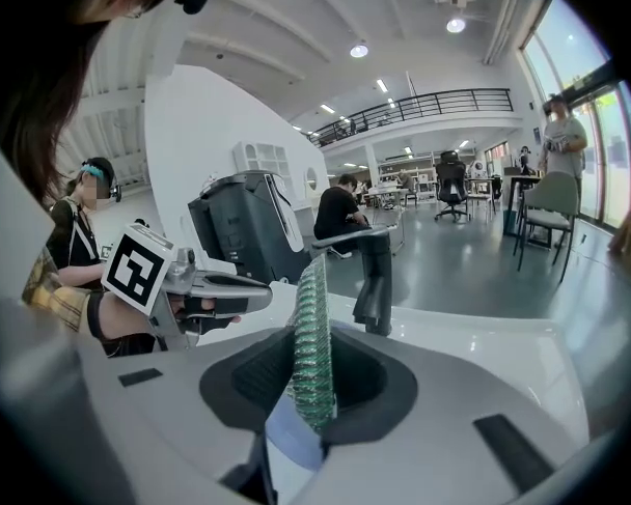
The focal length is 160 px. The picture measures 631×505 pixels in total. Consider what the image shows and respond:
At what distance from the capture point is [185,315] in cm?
14.4

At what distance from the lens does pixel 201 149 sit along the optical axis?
156.3 centimetres

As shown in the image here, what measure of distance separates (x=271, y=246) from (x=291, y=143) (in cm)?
292.3

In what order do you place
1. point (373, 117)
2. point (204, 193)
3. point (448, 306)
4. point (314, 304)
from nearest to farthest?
point (314, 304) → point (448, 306) → point (204, 193) → point (373, 117)

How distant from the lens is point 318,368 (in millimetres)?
73

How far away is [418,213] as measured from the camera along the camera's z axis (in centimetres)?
326.7

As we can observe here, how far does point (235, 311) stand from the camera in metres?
0.168

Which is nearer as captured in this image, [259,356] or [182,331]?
[259,356]

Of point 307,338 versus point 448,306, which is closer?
point 307,338

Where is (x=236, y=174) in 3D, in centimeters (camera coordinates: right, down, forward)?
(-57.7, -56.6, 99.3)

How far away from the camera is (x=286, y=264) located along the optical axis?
4.435ft

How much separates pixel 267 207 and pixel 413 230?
212.3 cm

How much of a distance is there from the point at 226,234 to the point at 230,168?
4.846 feet

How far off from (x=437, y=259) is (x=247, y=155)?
2.816m

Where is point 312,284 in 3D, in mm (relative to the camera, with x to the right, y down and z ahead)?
(-2, 21, 99)

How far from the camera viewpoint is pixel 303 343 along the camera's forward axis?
0.081 m

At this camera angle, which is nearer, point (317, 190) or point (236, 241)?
point (236, 241)

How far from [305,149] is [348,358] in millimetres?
4191

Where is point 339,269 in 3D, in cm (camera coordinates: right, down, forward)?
(24.5, 16.8, 155.7)

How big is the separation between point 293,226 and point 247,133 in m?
2.114

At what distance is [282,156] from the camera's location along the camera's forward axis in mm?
2613

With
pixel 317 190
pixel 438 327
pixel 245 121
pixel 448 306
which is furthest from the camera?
pixel 317 190

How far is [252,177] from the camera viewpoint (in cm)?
106.1
